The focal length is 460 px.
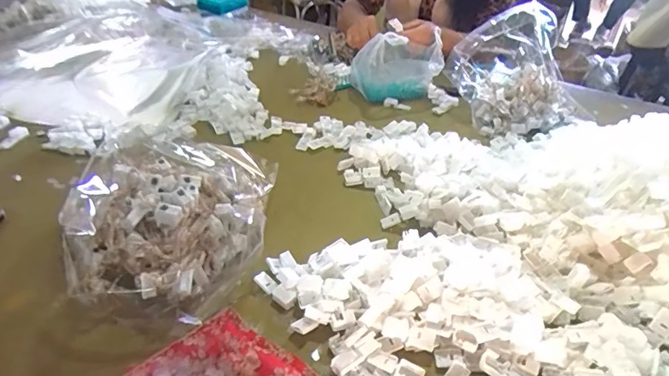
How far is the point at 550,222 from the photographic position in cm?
58.5

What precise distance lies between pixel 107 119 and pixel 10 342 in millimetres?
477

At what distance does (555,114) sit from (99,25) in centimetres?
103.7

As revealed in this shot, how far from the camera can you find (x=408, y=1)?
1295 millimetres

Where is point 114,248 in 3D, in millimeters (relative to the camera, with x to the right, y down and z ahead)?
(-240, 66, 507)

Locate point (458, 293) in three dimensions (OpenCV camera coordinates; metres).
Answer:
(0.133, 0.112, 0.495)

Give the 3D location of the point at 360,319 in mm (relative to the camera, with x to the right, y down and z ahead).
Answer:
(27, 137, 483)

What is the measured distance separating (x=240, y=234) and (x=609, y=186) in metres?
0.478

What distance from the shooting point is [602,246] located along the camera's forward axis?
55.8 centimetres

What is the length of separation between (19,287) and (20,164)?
10.63 inches

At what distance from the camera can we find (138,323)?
0.466m

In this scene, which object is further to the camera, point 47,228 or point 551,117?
point 551,117

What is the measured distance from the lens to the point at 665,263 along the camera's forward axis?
1.674ft

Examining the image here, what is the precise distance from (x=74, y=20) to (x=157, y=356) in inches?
37.47

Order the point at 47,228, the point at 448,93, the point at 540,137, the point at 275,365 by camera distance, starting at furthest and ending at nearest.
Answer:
the point at 448,93 > the point at 540,137 > the point at 47,228 > the point at 275,365

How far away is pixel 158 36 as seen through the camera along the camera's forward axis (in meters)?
1.108

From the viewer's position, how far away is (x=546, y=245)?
555 mm

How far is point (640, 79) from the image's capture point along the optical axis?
205.4cm

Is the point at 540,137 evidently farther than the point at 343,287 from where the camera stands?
Yes

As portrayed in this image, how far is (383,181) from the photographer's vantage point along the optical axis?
708 millimetres

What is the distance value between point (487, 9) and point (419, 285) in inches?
38.50

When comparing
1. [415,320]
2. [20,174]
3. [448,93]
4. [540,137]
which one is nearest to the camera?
[415,320]

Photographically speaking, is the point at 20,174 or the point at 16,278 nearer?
the point at 16,278
